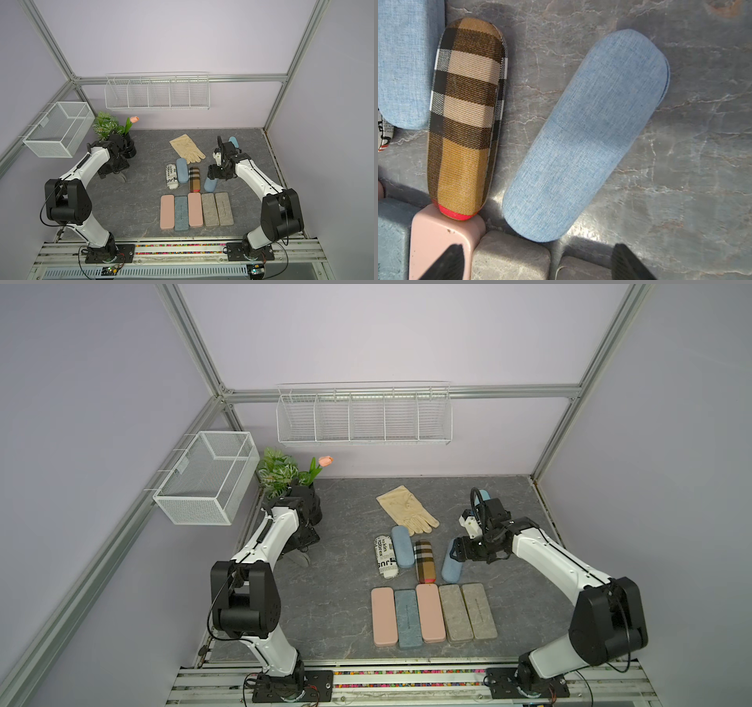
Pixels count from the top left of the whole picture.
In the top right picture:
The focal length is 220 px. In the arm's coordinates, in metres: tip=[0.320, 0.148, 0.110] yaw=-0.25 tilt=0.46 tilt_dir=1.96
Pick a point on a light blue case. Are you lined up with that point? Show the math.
Light blue case: pixel (585, 137)
Going straight down, the gripper lands at: (563, 198)
Error right in the picture ≈ 0.016 m
Error up in the picture ≈ 0.043 m
Picture right, in the arm's axes = (cos(yaw), sin(yaw)) = (cos(-0.25), sin(-0.25)) = (0.969, -0.247)
Picture up, in the arm's axes = (-sin(yaw), cos(yaw)) = (0.247, 0.969)
Move = error right * picture right + error up * picture up = 0.016 * (0.969, -0.247) + 0.043 * (0.247, 0.969) = (0.026, 0.038) m
Target = tip + move = (0.320, 0.148) + (0.026, 0.038) = (0.346, 0.186) m
Distance to move = sqrt(0.026^2 + 0.038^2) = 0.046 m
Lined up (within 0.02 m)? 0.046 >= 0.02, so no
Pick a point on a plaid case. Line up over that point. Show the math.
Plaid case: pixel (465, 120)
Going straight down, the gripper lands at: (563, 198)
Error right in the picture ≈ -0.074 m
Error up in the picture ≈ 0.053 m
Picture right, in the arm's axes = (cos(yaw), sin(yaw)) = (cos(-0.25), sin(-0.25)) = (0.969, -0.247)
Picture up, in the arm's axes = (-sin(yaw), cos(yaw)) = (0.247, 0.969)
Move = error right * picture right + error up * picture up = -0.074 * (0.969, -0.247) + 0.053 * (0.247, 0.969) = (-0.059, 0.070) m
Target = tip + move = (0.320, 0.148) + (-0.059, 0.070) = (0.261, 0.218) m
Distance to move = sqrt((-0.059)^2 + 0.070^2) = 0.092 m
Lined up before the move (within 0.02 m)? 0.092 >= 0.02, so no
